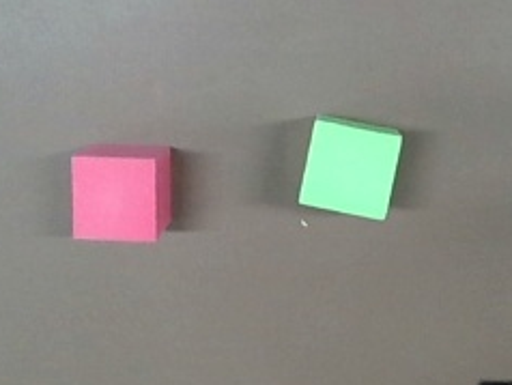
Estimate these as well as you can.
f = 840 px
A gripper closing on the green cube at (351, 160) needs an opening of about 6.0 cm.
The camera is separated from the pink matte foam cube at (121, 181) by 57.7 cm.
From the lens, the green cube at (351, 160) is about 56.7 cm away.
